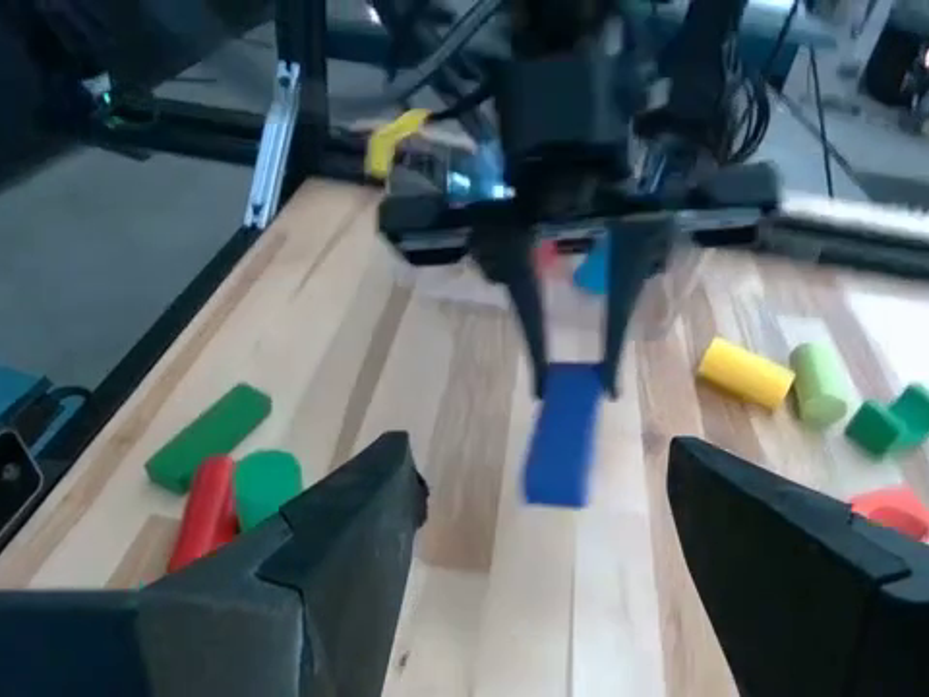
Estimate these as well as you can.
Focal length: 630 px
how far is the hand from the small blue block located at x=560, y=454 at the finger tips roughly 5.4 in
how far is the hand from the yellow cylinder at the finger tips roughly 14.7 in
